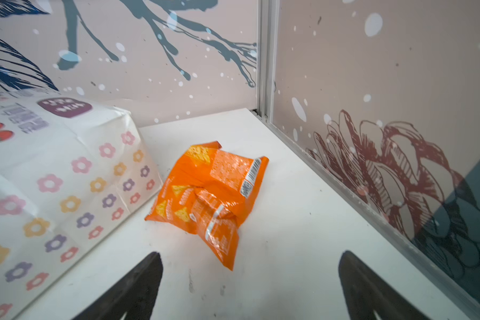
Q1. The gripper must shift which way to line up with the white paper carrier bag located at (76, 170), left or right?
A: left
B: right
A1. A

Q2. From the tips of the fingers, how far forward along the approach axis is the white paper carrier bag located at (76, 170)?
A: 8.1 cm
B: 13.9 cm
A2. A

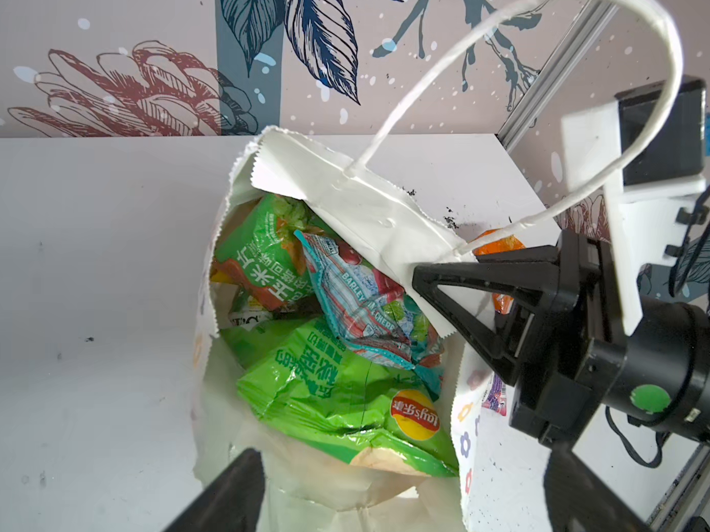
Q3. The gripper must shift which way to line up with the green packet located at (352, 406), left or right?
A: right
B: left
A3. B

Q4. From the tips of the fingers, how far forward along the approach axis is the green packet located at (352, 406)?
A: 10.0 cm
B: 6.7 cm
C: 14.9 cm
D: 4.5 cm
A4. A

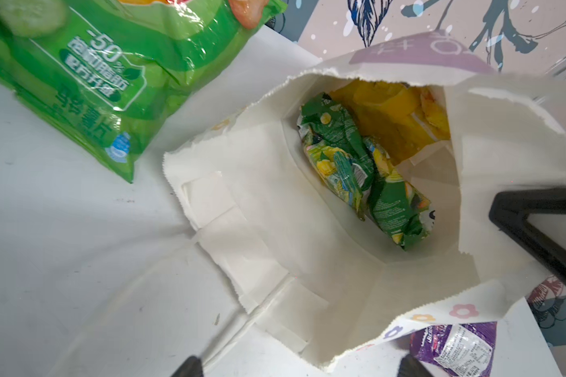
Q5. The gripper must shift which way to line up with the large green chip bag located at (103, 49), left or right?
A: left
B: right
A5. A

Q6. From the tips of the fingers, how far forward along the approach axis is the green packet located at (352, 164)?
A: 45.8 cm
B: 13.1 cm
C: 30.2 cm
D: 19.9 cm
A6. D

